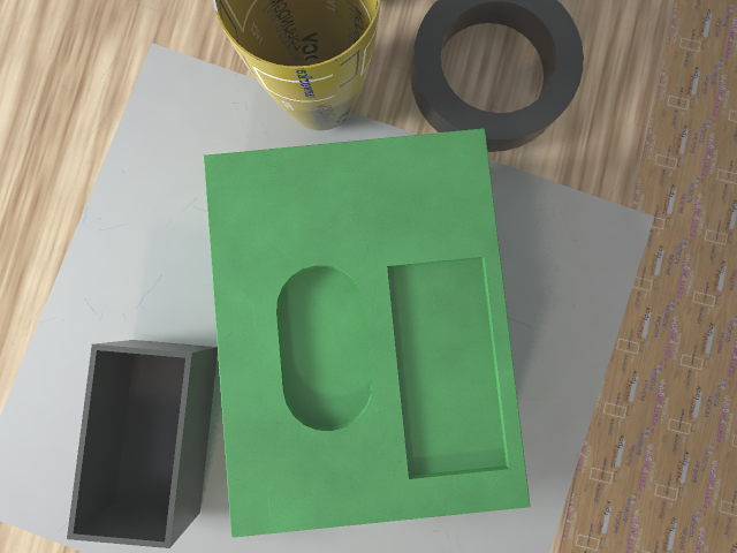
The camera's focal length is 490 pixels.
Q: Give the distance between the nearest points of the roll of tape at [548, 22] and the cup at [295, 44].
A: 0.035 m
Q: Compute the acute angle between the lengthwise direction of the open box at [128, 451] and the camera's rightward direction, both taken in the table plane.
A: 85°
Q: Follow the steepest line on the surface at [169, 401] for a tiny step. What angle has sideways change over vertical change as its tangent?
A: 90°
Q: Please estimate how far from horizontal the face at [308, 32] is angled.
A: 80°
